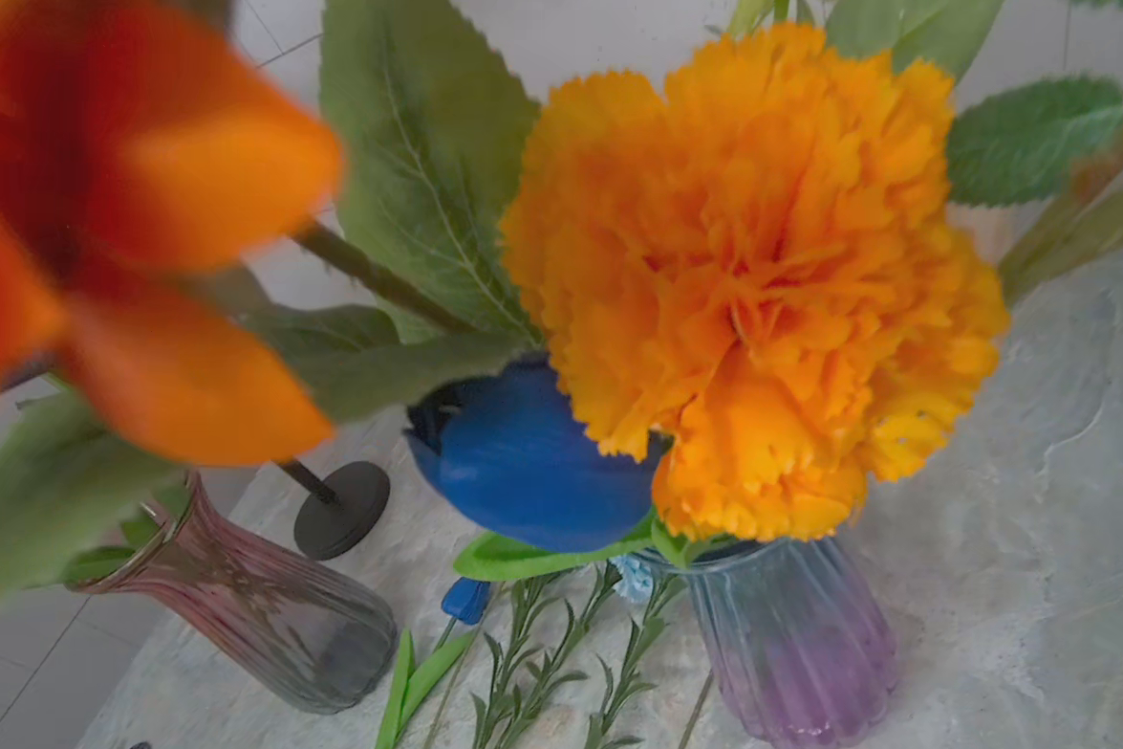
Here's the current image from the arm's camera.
How wide is the orange bloom at (766, 304), for grasping purposes?
Answer:
about 61 millimeters
What distance separates the green leaf at (1059, 137) from the camera?
Answer:
about 91 millimeters
Depth estimate for the orange bloom at (766, 304), please.
Answer:
about 90 millimeters
I need the actual distance from the orange bloom at (766, 304) to the small black stand at (345, 504), not the on-screen one.
Answer:
about 699 millimeters
